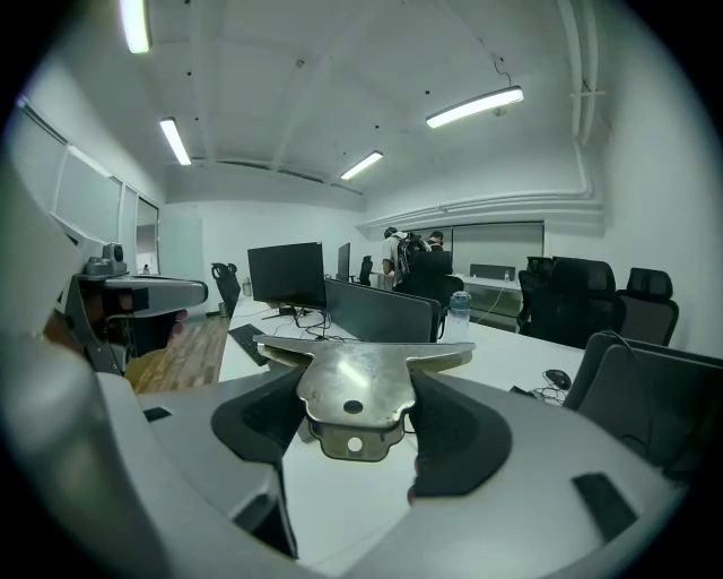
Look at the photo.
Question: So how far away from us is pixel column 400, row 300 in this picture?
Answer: 20.6 inches.

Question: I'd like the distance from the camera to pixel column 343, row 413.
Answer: 2.4 inches.

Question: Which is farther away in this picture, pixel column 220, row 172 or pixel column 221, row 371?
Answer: Pixel column 220, row 172.

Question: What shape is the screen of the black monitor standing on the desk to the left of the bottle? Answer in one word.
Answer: Rectangular

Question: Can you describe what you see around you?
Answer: I'm in a white-walled office with long ceiling lights, white desks, monitors and black office chairs. My gripper is holding a shiny metal piece with holes in it above a white desk. A couple of people are near the far end of the room, and a bottle stands on the desk ahead.

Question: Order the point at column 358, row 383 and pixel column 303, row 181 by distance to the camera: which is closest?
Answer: The point at column 358, row 383.

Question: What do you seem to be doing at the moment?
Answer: I seem to be holding a metal piece in my gripper above a white desk.

